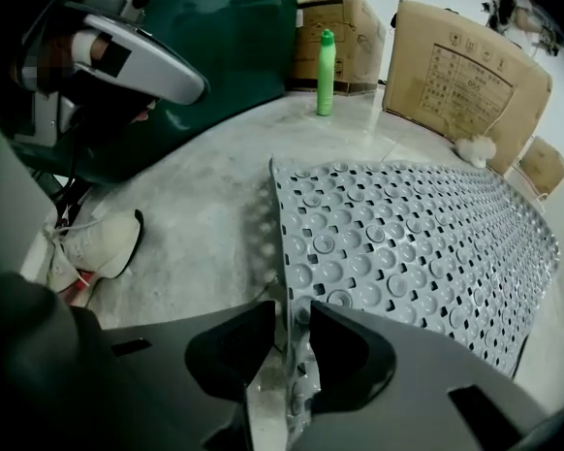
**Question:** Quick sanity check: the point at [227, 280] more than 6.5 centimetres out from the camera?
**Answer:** yes

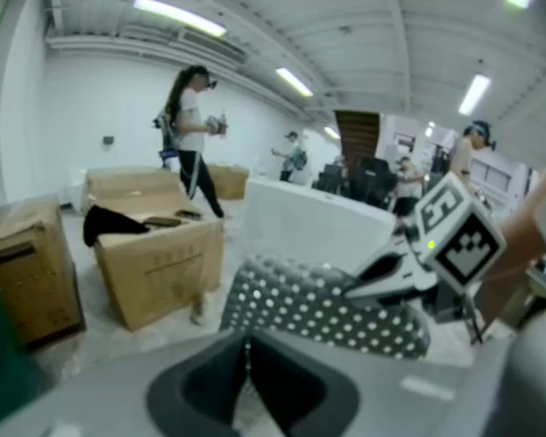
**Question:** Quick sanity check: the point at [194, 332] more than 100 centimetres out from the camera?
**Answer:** no

